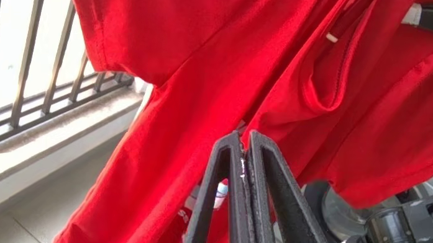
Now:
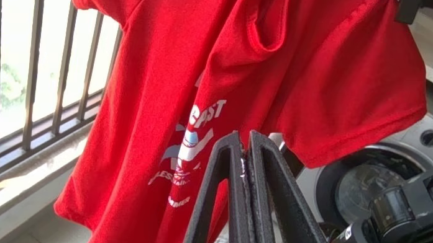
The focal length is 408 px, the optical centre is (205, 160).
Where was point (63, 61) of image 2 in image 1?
[61, 38]
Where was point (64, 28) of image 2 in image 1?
[66, 4]
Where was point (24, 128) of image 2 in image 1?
[14, 104]
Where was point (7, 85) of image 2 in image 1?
[1, 58]
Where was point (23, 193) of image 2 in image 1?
[7, 170]
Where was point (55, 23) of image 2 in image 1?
out of view
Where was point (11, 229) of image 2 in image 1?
out of view
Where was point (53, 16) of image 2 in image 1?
out of view
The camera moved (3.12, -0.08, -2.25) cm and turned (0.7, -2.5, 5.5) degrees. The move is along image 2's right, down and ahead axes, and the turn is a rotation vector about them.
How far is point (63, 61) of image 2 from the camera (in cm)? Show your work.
In image 1: (61, 38)
Lens distortion: small
With the camera's turn undone = (61, 38) rotated by (-0.7, 2.5, -5.5) degrees = (71, 58)
Parallax in x = 71 - 63 = 8 px, too small to triangulate
Estimated depth: about 121.0 cm
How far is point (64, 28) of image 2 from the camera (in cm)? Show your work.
In image 1: (66, 4)
Lens distortion: small
With the camera's turn undone = (66, 4) rotated by (-0.7, 2.5, -5.5) degrees = (72, 25)
Parallax in x = 72 - 64 = 8 px, too small to triangulate
Estimated depth: about 116.4 cm
